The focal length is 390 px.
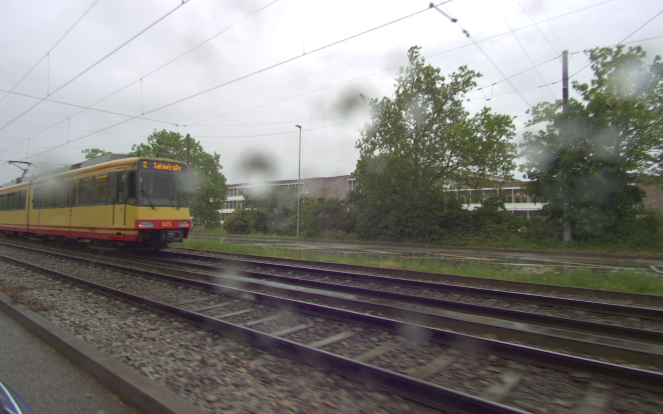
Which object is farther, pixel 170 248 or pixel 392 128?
pixel 392 128

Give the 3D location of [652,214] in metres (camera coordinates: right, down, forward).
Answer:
(19.46, 0.44, 24.19)

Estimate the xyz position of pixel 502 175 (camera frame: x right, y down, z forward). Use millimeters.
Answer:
(11486, -2033, 26632)

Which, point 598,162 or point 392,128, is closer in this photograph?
point 598,162

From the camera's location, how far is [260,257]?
1372cm

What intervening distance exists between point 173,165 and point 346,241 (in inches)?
796

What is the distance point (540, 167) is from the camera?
2449cm

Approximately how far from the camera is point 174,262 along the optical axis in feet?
46.4

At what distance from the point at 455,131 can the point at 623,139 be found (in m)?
8.98

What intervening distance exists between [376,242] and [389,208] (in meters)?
2.99

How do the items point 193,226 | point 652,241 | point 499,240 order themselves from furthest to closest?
point 499,240 > point 652,241 > point 193,226

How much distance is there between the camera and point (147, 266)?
11.1 metres

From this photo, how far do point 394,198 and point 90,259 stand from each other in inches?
1035

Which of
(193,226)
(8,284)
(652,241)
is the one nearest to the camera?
(8,284)

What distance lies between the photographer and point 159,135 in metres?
54.4

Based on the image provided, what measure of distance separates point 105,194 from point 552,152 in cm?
2352

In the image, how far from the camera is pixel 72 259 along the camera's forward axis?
1329cm

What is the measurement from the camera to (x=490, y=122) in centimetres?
2503

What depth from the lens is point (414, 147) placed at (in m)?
29.9

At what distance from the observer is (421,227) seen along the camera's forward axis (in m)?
28.1

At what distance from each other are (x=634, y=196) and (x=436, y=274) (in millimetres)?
20996

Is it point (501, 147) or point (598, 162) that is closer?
point (598, 162)

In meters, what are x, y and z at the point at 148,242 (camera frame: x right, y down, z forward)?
(-5.95, 1.12, 12.63)
